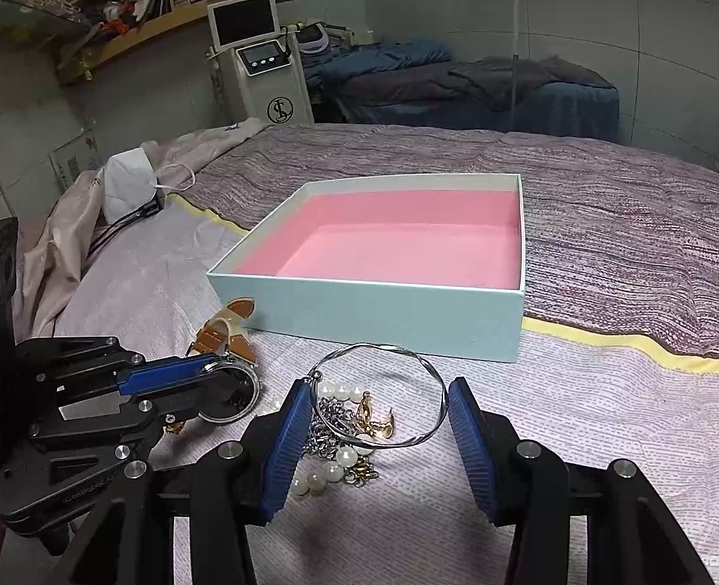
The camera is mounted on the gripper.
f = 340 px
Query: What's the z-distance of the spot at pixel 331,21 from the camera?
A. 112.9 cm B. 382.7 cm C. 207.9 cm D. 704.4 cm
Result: C. 207.9 cm
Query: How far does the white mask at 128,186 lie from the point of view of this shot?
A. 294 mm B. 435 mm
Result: B. 435 mm
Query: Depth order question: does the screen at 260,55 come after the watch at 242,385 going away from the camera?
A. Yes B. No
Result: A. Yes
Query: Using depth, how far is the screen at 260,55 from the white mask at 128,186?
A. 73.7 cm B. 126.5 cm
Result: B. 126.5 cm
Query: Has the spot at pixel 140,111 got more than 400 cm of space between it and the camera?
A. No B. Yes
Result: A. No
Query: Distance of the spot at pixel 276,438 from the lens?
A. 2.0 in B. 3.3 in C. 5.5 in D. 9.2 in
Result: B. 3.3 in
